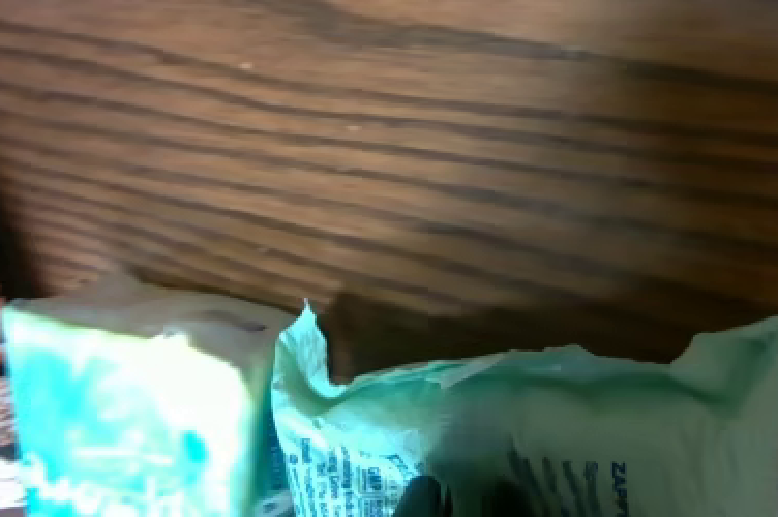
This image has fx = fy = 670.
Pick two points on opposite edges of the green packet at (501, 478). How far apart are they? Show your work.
Actual size ~ 7.1 cm
Edge pixels: (289, 475), (777, 484)
Size in the image = sqrt((777 - 289)**2 + (484 - 475)**2) = 488 px
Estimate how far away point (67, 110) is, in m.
0.135
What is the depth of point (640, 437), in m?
0.083
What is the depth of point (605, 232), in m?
0.100
